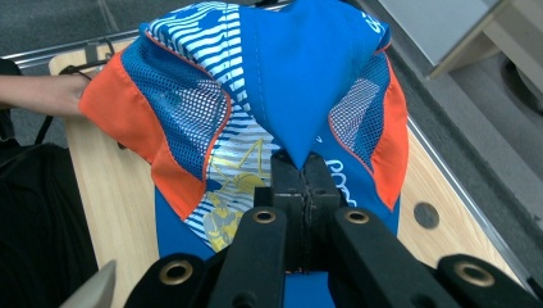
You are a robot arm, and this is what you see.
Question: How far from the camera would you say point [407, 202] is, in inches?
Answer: Approximately 19.7 in.

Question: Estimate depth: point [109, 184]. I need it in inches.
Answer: It's roughly 17.0 in from the lens.

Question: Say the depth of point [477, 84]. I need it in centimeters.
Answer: It's roughly 154.0 cm from the lens.

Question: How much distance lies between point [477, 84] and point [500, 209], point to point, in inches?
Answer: My estimate is 28.5 in.

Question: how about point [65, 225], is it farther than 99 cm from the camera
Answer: no

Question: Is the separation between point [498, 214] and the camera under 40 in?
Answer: no

